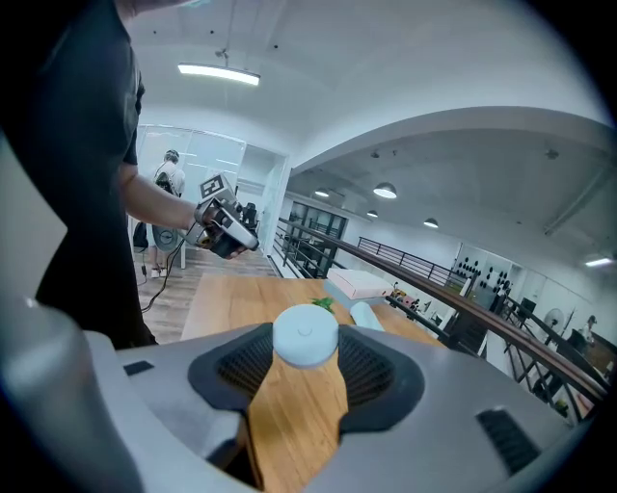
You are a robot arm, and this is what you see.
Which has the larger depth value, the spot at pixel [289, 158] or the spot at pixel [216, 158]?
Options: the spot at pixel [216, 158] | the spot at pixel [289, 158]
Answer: the spot at pixel [289, 158]
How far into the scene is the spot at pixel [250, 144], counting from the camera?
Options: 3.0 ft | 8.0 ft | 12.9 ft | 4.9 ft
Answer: 8.0 ft
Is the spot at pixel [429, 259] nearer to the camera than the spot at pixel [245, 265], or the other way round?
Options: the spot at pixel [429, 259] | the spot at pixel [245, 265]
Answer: the spot at pixel [245, 265]
